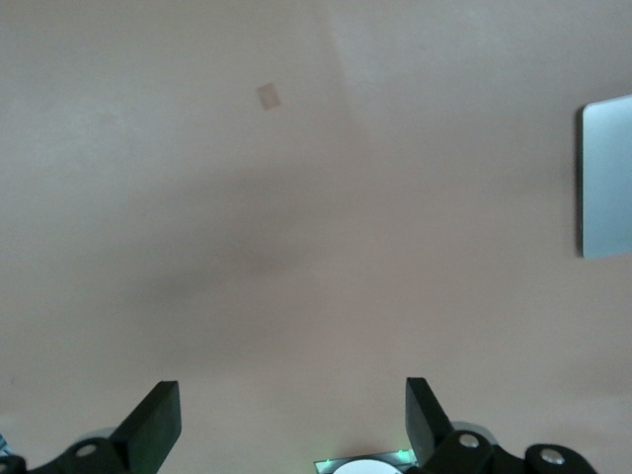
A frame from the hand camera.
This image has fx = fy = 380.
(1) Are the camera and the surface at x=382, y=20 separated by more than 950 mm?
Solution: No
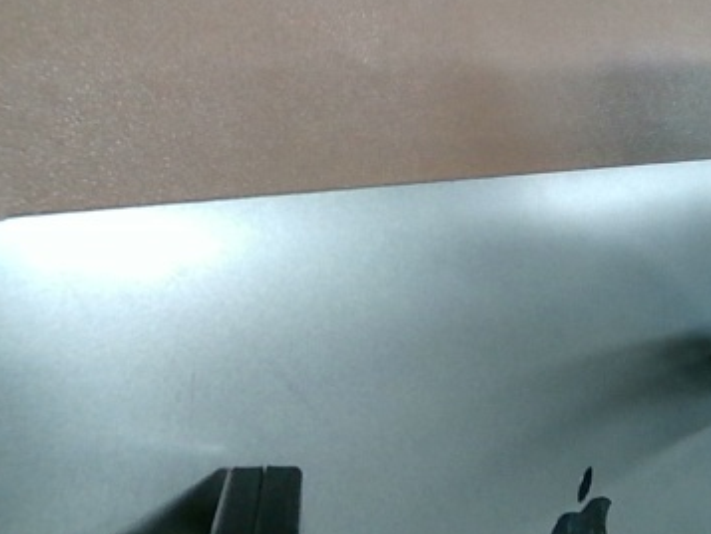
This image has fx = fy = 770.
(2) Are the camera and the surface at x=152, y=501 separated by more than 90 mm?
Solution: Yes
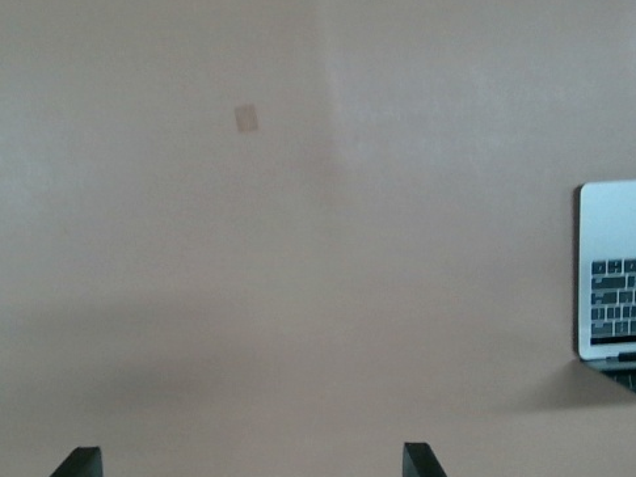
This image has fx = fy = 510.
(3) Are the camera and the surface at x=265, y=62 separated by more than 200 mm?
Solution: Yes
